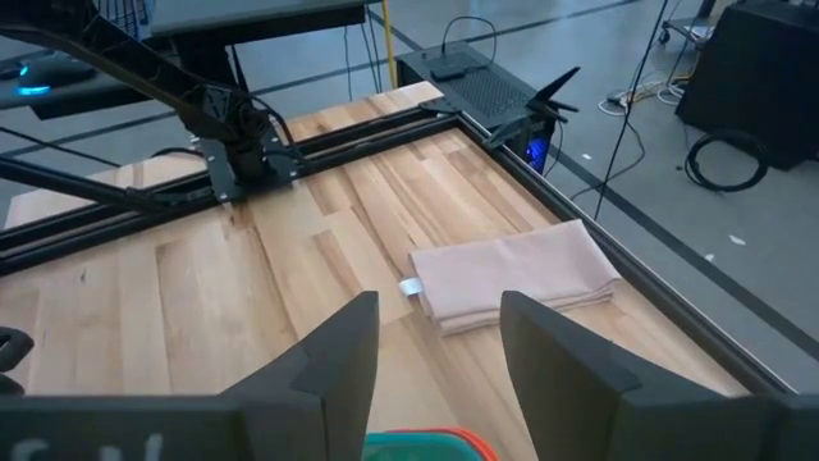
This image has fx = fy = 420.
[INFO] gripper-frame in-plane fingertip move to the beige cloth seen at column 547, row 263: 0.17m to the right, then 0.16m down
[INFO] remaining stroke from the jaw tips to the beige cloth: 0.38m
